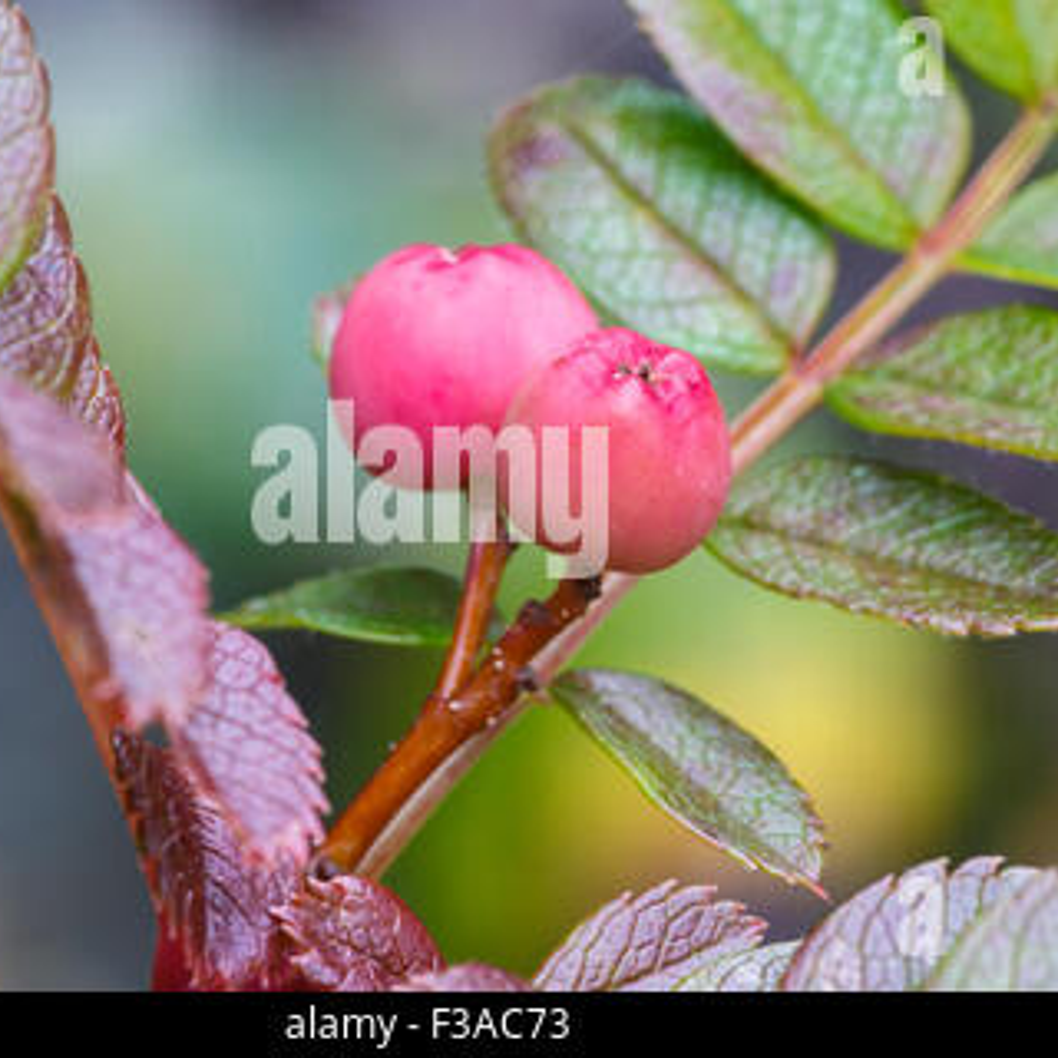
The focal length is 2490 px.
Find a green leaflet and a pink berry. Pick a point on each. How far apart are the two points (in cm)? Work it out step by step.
Green leaflet: pixel (907, 550), depth ≈ 10.4 cm
Pink berry: pixel (451, 342), depth ≈ 9.4 cm
Difference across the image ≈ 2.1 cm
Depth difference = 10.4 − 9.4 = 1.0 cm
Straight-line distance = √(difference across the image² + depth difference²) = √(2.1² + 1.0²) = 2.3 cm
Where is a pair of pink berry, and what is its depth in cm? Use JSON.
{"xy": [537, 385], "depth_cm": 9.0}
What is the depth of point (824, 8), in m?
0.114
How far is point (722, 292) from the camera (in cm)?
11.5
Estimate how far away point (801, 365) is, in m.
0.114
